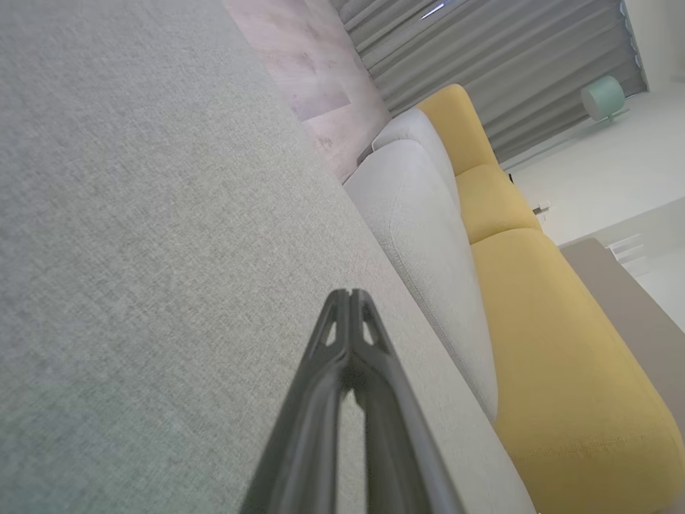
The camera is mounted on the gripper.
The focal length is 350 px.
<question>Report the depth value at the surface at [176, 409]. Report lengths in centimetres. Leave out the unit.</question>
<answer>12.8</answer>
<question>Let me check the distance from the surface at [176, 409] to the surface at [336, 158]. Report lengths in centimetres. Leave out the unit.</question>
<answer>153.1</answer>
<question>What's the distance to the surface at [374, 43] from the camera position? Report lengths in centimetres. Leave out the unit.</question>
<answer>322.2</answer>
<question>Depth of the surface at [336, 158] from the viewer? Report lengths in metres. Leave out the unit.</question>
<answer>1.575</answer>
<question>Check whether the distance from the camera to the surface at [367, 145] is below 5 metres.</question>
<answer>yep</answer>
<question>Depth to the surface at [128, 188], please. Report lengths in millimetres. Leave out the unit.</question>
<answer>149</answer>
